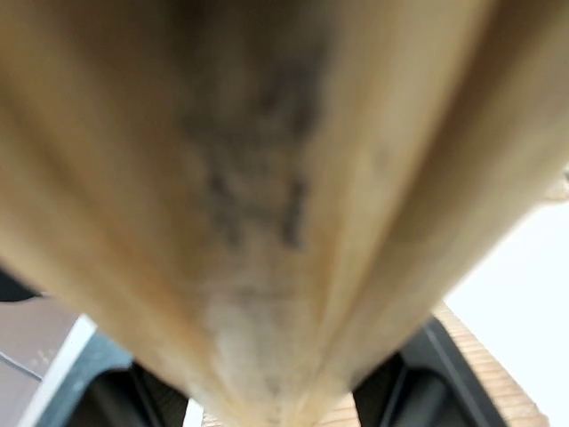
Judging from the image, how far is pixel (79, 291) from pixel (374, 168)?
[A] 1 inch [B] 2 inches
B
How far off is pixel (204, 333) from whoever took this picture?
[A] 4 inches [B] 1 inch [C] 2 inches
C
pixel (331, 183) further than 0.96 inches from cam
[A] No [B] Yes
B
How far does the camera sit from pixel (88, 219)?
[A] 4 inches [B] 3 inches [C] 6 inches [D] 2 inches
D
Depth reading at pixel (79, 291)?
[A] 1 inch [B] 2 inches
B
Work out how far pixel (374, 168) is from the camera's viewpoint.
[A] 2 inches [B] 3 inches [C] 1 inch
A
